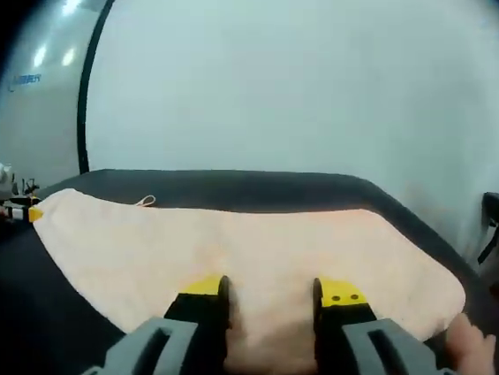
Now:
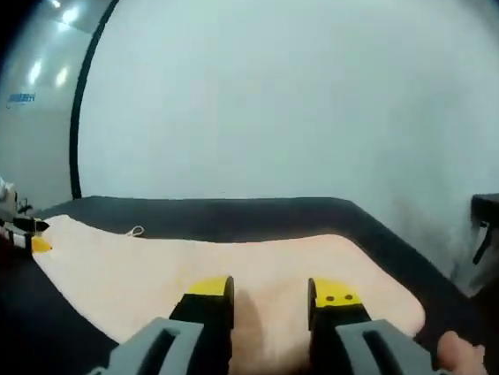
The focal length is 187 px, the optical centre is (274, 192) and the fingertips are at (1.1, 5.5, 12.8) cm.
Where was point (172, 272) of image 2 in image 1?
[186, 246]
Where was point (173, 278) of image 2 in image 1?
[186, 251]
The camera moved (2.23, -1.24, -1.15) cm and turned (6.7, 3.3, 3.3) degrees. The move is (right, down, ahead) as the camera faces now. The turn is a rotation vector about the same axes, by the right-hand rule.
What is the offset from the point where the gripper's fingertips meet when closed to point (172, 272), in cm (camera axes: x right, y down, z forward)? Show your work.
Same point in image 1: (186, 246)
Lens distortion: too large to triangulate
Estimated depth ~ 15.5 cm
Right of the camera ~ -10.2 cm
Down from the camera ~ 8.1 cm
From the fingertips = (right, down, depth) - fingertips = (-10.2, 8.1, 15.5) - (1.1, 5.5, 12.8) = (-11.3, 2.6, 2.7) cm
Between the fingers? no
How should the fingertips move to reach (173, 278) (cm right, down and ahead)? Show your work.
Same point in image 1: (186, 251)
Lens distortion: too large to triangulate
Estimated depth ~ 14.8 cm
Right of the camera ~ -9.8 cm
Down from the camera ~ 8.3 cm
From the fingertips = (right, down, depth) - fingertips = (-9.8, 8.3, 14.8) - (1.1, 5.5, 12.8) = (-10.9, 2.8, 2.0) cm
Between the fingers? no
